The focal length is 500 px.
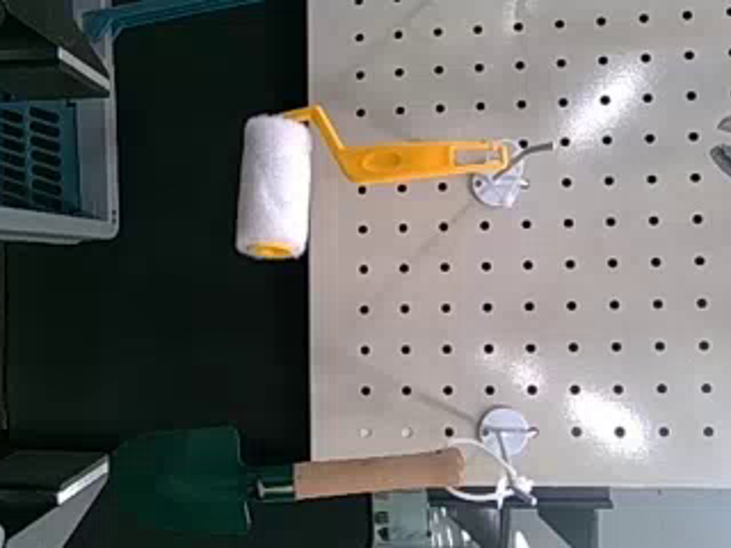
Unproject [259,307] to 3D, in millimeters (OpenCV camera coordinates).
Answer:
(-83, 26, 383)

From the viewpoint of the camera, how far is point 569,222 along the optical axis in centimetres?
35.1

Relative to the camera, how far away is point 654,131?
0.35 metres

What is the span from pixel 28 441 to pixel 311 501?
0.765 feet

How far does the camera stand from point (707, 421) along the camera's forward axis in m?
0.34

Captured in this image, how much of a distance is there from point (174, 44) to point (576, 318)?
0.38 meters

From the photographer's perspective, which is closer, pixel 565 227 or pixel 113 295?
pixel 565 227

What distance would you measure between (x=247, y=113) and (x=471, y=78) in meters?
0.17

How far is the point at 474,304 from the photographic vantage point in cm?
34.9

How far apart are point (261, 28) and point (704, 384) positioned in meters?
0.42

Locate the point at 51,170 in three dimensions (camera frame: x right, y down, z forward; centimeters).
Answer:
(-18.9, -6.3, 28.9)

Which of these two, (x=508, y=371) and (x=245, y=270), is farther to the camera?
(x=245, y=270)

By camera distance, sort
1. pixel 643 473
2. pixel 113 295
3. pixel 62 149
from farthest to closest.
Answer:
pixel 113 295 > pixel 643 473 > pixel 62 149

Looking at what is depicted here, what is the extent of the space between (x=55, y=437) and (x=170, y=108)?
28.1 cm

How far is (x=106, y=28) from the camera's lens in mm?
288

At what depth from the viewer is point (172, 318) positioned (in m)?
0.39

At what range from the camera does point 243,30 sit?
398 millimetres

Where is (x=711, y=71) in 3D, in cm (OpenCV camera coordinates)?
(24.1, -14.1, 35.0)

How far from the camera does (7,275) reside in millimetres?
395

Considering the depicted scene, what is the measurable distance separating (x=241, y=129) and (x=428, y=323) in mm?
213

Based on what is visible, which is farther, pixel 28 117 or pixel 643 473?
pixel 643 473

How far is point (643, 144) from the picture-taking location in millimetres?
350

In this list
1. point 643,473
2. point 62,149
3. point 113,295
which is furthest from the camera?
point 113,295
